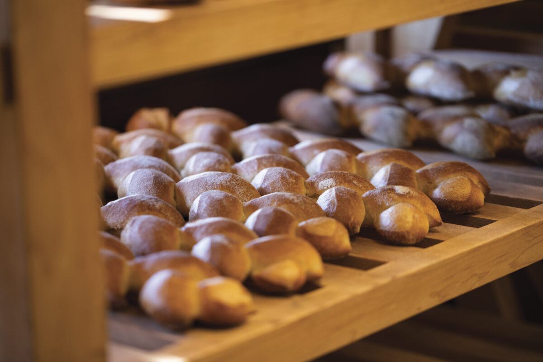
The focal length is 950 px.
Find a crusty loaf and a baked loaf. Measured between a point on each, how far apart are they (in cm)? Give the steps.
Crusty loaf: pixel (209, 184), depth ≈ 132.9 cm
Baked loaf: pixel (453, 187), depth ≈ 139.6 cm
Difference in the image plane ≈ 35.5 cm
Depth difference = 139.6 - 132.9 = 6.7 cm
Distance = √(difference in the image plane² + depth difference²) = √(35.5² + 6.7²) = 36.1 cm
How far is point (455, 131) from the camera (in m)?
1.729
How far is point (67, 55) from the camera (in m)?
0.929
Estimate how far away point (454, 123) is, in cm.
175.2
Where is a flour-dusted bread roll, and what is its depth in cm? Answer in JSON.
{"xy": [166, 263], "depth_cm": 109.4}
